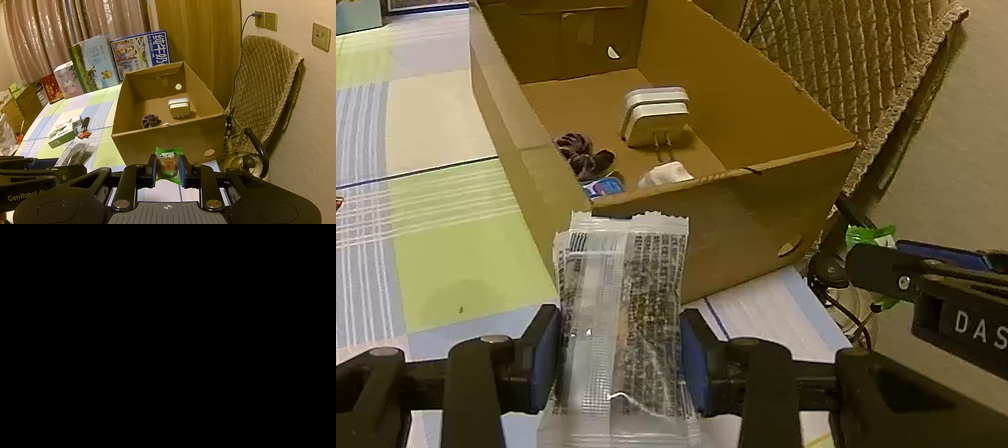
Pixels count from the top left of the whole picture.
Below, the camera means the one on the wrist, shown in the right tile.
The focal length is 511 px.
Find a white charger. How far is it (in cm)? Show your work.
Position in the image: (655, 114)
Edges: (623, 117), (688, 117)
Apparent size = 688 − 623 = 65 px
Physical size ≈ 6.3 cm
Distance from the camera = focal length × physical size / apparent size = 511 × 6.3 / 65 = 49.5 cm
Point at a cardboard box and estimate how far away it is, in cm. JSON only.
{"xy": [730, 207], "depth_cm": 31.7}
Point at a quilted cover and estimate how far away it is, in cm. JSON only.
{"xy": [844, 48], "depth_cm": 77.6}
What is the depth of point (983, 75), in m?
0.617
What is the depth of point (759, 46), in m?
0.956
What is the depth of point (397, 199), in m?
0.424
